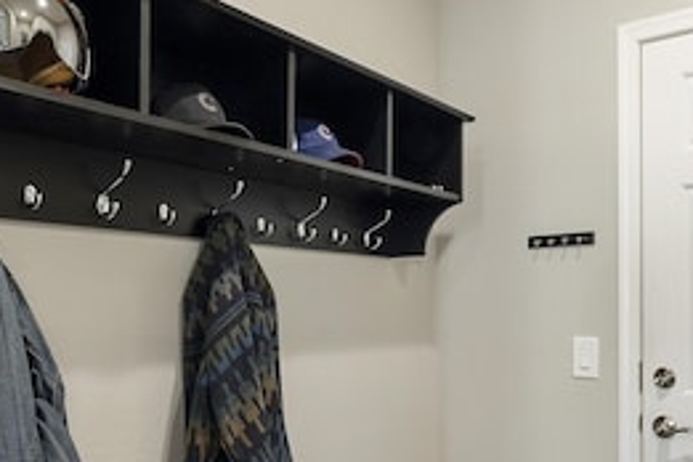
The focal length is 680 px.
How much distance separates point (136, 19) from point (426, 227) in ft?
3.82

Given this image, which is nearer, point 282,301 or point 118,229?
point 118,229

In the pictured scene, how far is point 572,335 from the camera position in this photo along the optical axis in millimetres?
2183

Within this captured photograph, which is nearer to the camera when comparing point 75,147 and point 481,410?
point 75,147

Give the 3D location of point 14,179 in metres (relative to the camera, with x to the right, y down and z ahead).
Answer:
(-0.63, -0.09, 1.37)

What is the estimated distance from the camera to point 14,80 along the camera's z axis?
45.5 inches

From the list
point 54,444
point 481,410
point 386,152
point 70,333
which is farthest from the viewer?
point 481,410

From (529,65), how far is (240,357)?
1.46 m

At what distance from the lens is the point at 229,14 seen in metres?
1.47

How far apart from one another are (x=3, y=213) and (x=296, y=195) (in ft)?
2.51

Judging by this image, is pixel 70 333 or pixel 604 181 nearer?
pixel 70 333

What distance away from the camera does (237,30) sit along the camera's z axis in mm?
1553

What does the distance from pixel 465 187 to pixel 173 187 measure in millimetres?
1199

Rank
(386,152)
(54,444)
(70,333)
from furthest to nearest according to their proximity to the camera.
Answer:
(386,152) → (70,333) → (54,444)

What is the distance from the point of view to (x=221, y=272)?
163 cm

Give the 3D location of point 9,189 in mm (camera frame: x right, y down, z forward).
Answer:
(-637, -66, 1367)

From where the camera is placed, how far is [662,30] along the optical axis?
82.1 inches

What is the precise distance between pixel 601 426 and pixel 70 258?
1621 mm

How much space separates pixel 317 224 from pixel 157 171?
0.54 metres

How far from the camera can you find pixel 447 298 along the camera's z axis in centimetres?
248

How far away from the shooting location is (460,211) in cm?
248

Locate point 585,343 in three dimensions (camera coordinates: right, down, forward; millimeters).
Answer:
(786, 378, 2143)

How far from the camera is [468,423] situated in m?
2.38
